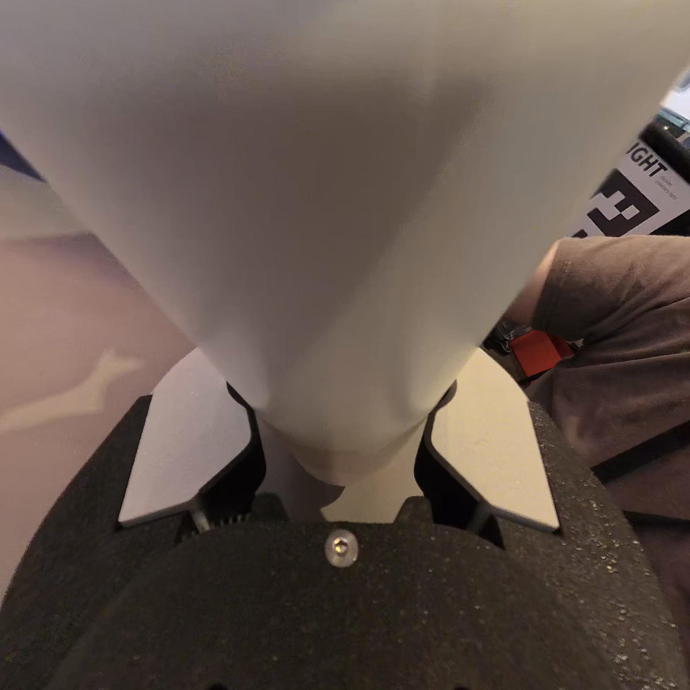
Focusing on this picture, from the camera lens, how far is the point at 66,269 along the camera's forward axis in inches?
6.82

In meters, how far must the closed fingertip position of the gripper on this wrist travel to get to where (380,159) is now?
0.112

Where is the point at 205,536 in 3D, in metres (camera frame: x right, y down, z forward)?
(-0.024, 0.033, 0.051)

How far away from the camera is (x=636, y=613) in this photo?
0.151ft

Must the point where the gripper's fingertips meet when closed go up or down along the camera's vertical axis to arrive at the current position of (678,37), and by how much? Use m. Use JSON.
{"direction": "up", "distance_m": 0.025}

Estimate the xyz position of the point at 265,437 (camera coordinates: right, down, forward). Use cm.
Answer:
(-5.1, 6.0, 18.8)

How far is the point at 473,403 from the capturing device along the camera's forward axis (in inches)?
3.36

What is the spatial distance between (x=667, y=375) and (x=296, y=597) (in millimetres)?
379

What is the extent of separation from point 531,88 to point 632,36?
0.011 m

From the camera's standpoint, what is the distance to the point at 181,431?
2.92 inches

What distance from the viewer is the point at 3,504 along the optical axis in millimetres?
116

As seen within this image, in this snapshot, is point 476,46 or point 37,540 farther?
point 37,540

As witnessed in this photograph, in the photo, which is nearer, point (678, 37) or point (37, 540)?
point (678, 37)

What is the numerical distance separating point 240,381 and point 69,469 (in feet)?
0.405

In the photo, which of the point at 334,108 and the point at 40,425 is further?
the point at 40,425

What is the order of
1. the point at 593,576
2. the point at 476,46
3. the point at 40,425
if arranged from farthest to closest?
1. the point at 40,425
2. the point at 593,576
3. the point at 476,46

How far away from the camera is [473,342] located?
0.064 m

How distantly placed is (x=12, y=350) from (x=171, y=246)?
169 millimetres

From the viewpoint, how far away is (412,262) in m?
0.043

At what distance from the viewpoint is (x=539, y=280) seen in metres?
0.330

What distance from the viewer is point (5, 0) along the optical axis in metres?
0.030

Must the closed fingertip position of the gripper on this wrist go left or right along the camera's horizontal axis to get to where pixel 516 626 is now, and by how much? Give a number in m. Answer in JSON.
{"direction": "right", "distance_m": 0.026}

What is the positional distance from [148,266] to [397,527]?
0.204ft

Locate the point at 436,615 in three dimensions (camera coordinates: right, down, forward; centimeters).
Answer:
(1.3, 3.9, 4.2)

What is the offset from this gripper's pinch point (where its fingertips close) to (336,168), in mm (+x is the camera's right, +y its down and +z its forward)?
(0, -13, -111)

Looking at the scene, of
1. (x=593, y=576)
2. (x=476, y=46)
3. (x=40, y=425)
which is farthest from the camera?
(x=40, y=425)

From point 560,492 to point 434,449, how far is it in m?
0.027
